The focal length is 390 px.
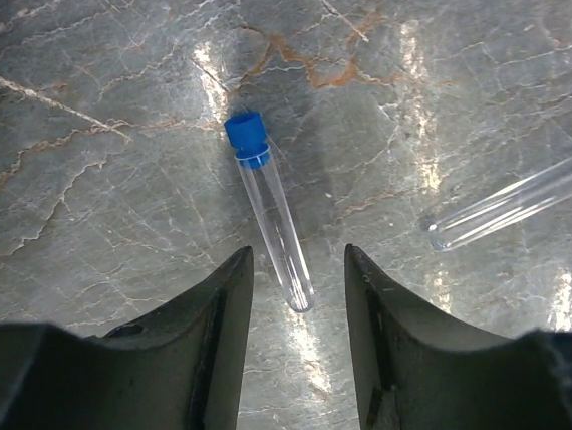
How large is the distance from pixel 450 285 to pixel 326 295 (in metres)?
0.06

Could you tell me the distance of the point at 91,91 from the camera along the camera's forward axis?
0.14m

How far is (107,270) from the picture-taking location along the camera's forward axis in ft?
0.57

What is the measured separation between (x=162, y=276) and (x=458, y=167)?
0.13 meters

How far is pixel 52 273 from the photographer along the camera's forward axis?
17.4 centimetres

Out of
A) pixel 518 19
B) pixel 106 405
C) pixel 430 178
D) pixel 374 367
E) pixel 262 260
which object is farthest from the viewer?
pixel 262 260

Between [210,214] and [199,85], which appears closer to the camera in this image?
[199,85]

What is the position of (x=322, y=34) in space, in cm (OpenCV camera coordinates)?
(1.2, -5.8, 12.4)

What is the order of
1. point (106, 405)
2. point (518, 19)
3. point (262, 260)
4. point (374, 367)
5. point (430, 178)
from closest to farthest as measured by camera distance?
point (106, 405)
point (374, 367)
point (518, 19)
point (430, 178)
point (262, 260)

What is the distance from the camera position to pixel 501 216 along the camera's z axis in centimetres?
15.6

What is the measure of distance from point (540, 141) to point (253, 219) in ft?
0.37

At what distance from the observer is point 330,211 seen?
0.16 metres

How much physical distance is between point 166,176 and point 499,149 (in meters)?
0.12

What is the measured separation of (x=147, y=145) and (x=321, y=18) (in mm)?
75

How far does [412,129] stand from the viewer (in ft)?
0.46

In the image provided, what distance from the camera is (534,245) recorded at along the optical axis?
6.39 inches

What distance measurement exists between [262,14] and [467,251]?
12.3cm

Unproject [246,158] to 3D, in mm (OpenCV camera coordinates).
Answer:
(-13, -19, 135)

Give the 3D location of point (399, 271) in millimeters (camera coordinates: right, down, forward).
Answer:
(50, 25, 171)

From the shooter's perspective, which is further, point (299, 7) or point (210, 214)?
point (210, 214)

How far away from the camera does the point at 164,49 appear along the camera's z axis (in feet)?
0.42

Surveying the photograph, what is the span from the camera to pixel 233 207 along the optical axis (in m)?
0.16

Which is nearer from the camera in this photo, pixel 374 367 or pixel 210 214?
pixel 374 367
